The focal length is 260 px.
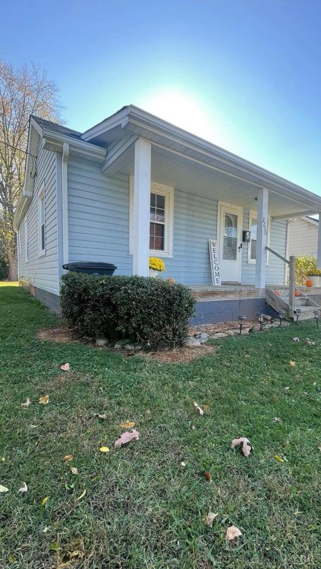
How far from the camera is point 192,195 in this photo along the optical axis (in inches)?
273

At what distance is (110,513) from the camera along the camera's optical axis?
114 centimetres

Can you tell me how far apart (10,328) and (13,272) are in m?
19.4

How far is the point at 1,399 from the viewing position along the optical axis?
2016 mm

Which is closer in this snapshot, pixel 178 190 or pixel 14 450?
pixel 14 450

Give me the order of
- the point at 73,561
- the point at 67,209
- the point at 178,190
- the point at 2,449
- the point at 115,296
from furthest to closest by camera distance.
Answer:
the point at 178,190 > the point at 67,209 > the point at 115,296 > the point at 2,449 > the point at 73,561

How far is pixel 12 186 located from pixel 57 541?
22305mm

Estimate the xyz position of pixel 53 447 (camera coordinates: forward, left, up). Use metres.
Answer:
(1.53, 0.63, -0.95)

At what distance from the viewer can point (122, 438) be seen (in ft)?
5.35

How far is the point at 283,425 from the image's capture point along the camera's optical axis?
6.09 feet

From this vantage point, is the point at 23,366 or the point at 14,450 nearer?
the point at 14,450

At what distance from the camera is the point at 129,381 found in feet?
8.04

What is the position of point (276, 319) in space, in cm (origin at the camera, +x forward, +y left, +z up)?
(583, -260, -77)

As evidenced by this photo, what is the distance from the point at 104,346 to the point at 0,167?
20684 millimetres

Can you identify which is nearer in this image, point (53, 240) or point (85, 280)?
point (85, 280)

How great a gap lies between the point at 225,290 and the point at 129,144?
10.4 ft

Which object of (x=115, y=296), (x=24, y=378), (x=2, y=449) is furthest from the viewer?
(x=115, y=296)

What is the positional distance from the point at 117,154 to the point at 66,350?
3.42 metres

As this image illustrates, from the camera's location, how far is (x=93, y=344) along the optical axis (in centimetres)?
358

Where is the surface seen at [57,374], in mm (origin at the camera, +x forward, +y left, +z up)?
(2539, 1005, -872)

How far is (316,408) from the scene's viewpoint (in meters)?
2.12

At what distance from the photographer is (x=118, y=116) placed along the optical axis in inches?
152

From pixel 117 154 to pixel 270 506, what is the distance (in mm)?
4906
